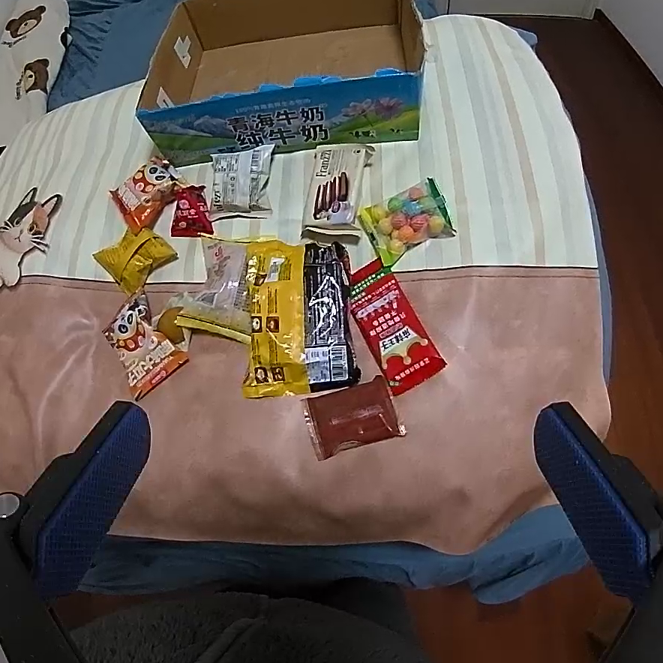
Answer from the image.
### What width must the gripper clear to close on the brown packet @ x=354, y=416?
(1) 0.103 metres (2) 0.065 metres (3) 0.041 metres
(2) 0.065 metres

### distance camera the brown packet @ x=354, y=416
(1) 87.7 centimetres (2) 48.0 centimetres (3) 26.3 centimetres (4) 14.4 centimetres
(2) 48.0 centimetres

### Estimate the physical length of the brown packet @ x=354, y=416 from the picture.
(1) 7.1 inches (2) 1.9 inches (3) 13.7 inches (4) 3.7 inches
(4) 3.7 inches

